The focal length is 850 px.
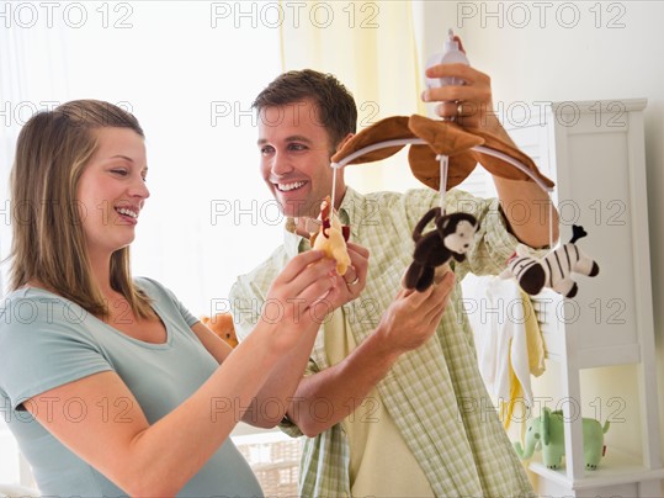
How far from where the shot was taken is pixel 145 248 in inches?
129

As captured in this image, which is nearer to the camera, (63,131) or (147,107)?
(63,131)

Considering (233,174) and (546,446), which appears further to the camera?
(233,174)

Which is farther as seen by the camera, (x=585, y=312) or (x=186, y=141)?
(x=186, y=141)

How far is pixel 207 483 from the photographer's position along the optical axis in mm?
1289

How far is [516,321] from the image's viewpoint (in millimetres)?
2321

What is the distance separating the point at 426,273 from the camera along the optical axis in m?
1.08

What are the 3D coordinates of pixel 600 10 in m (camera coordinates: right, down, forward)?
(0.72, -0.64, 2.28)

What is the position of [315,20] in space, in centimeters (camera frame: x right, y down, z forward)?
(-6, -88, 328)

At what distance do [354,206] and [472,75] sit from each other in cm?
60

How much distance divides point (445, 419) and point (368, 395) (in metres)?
0.14

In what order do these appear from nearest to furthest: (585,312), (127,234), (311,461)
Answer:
(127,234) → (311,461) → (585,312)

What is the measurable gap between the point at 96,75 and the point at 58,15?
248 mm

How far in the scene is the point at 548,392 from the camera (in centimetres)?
265

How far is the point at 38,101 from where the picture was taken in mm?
3032

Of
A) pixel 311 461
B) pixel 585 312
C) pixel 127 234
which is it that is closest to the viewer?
pixel 127 234

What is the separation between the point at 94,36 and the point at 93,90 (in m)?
0.20

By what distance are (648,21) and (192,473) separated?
160 centimetres

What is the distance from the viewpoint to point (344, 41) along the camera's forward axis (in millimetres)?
3328

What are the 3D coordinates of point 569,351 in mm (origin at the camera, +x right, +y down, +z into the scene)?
(602, 260, 2151)

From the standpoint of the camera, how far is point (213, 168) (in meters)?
3.34

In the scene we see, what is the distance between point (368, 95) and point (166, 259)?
1027mm

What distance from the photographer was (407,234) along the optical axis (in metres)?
1.59
